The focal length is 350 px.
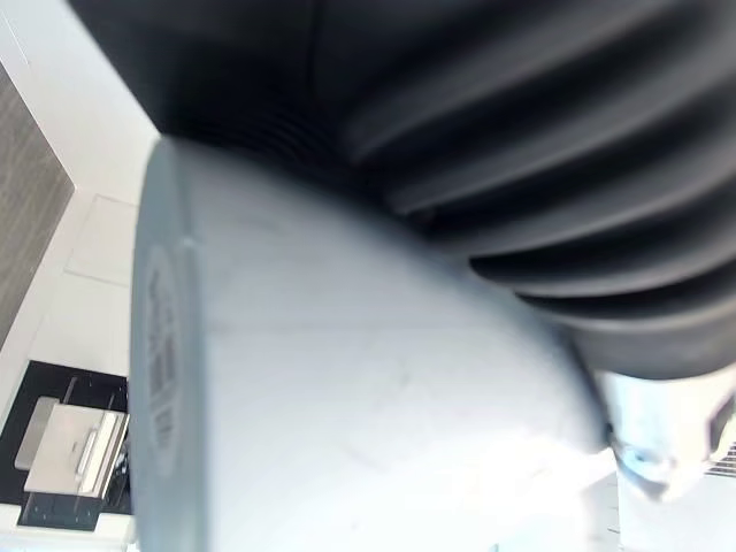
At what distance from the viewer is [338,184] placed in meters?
0.064

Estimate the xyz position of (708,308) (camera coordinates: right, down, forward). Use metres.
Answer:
(0.057, 0.004, 0.061)

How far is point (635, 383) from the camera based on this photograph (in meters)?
0.079

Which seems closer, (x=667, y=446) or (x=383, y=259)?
(x=383, y=259)

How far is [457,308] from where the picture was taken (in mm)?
67

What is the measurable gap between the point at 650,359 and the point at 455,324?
43mm

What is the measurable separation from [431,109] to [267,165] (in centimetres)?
3.0

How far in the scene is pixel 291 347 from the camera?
53 millimetres

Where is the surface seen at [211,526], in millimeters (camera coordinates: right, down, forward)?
(-22, 31, 45)

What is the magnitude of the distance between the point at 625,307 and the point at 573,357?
0.020 m

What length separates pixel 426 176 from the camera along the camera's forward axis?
6.2 cm

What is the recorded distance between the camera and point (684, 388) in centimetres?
7.6

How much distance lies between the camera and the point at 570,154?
0.053 m

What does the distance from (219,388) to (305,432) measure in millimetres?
14

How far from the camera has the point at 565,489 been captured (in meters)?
0.086

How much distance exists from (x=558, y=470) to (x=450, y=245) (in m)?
0.061

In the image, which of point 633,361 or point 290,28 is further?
point 633,361

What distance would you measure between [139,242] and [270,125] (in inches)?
1.62

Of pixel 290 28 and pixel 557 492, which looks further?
pixel 557 492

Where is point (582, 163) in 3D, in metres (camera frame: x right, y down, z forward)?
(0.031, -0.018, 0.053)

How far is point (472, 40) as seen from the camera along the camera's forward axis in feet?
0.153
